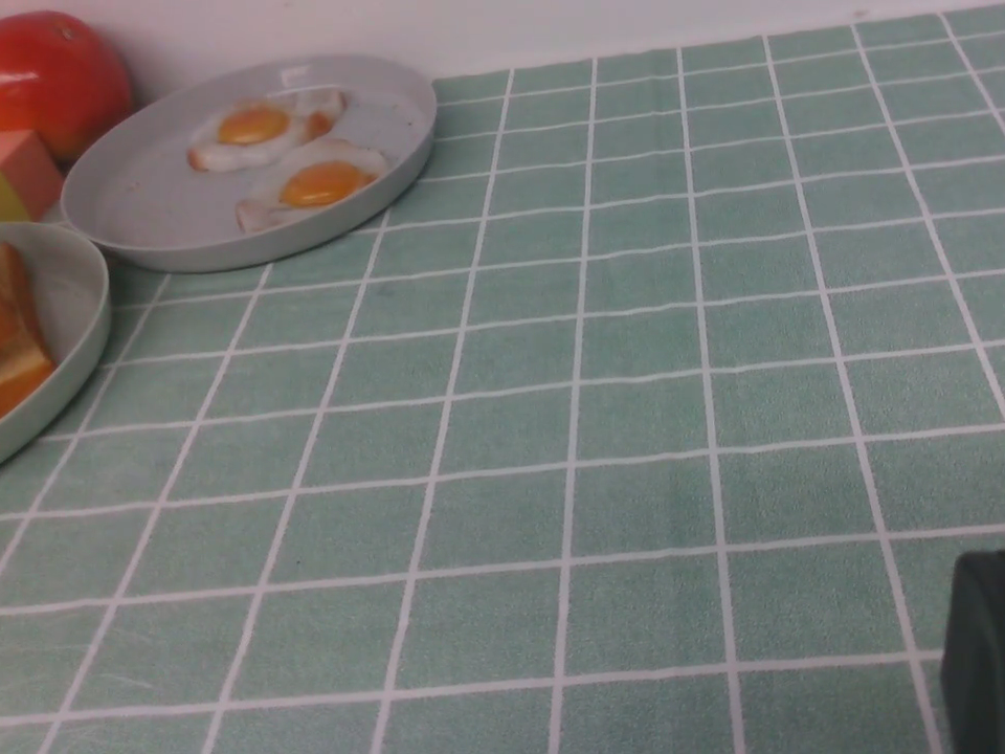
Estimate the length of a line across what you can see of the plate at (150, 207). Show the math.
True size ≈ 18.5 cm
Edge pixels: (75, 229), (435, 103)
Size in the image = sqrt((435 - 75)^2 + (229 - 103)^2) = 381 px
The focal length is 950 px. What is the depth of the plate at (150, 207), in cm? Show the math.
Depth = focal length * true size / size in the image = 950 * 18.5 / 381 = 46.1 cm
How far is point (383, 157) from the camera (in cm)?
48.3
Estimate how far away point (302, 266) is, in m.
0.436
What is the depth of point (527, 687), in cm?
26.5
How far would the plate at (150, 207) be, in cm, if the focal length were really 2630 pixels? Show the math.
Depth = focal length * true size / size in the image = 2630 * 18.5 / 381 = 127.7 cm
